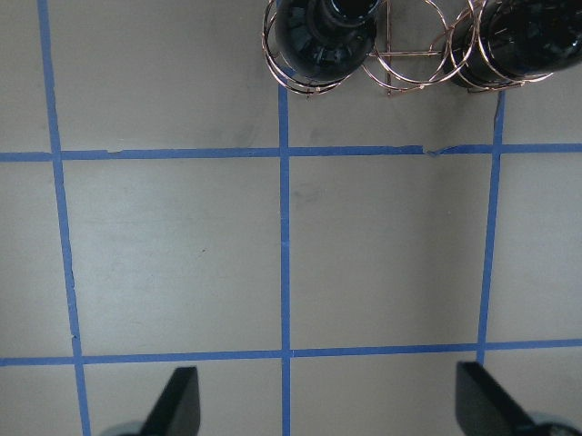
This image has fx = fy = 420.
### How far away does point (235, 130) sit from the point where this was shot (centimeters)?
45.3

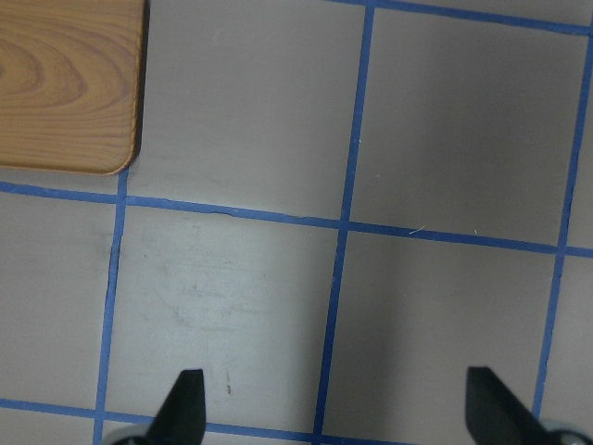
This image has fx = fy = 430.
### How far away does point (258, 324) sit from the point where this was shot (centimeters)?
47.0

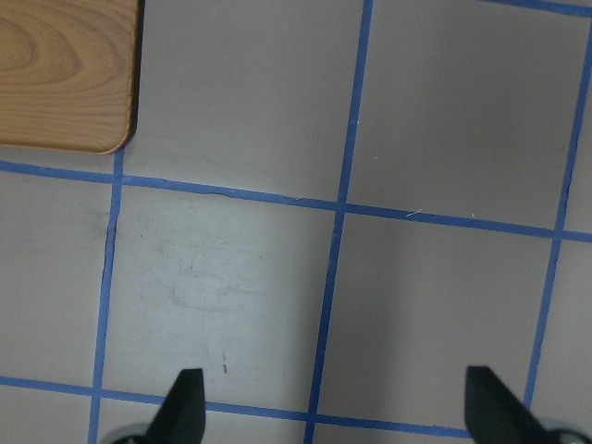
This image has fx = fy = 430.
### How far away does point (267, 237) sit from the point where this was shot (centimeters)?
46.5

